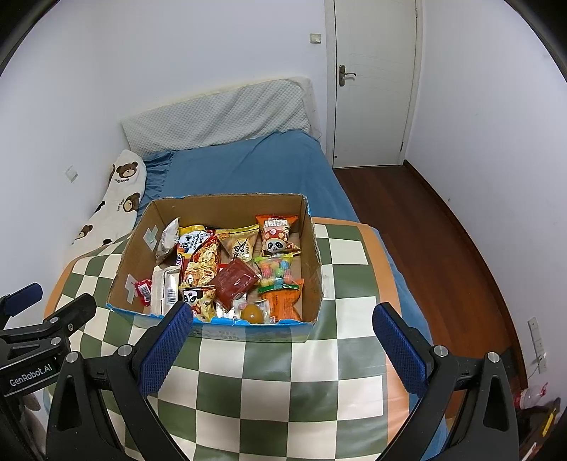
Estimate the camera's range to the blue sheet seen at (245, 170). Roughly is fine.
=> 125 cm
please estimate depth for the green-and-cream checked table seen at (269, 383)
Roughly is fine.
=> 30 cm
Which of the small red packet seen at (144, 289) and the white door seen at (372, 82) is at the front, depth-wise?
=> the small red packet
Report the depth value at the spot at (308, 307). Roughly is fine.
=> 34 cm
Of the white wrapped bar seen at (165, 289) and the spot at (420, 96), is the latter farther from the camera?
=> yes
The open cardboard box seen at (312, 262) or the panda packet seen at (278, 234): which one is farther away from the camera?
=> the panda packet
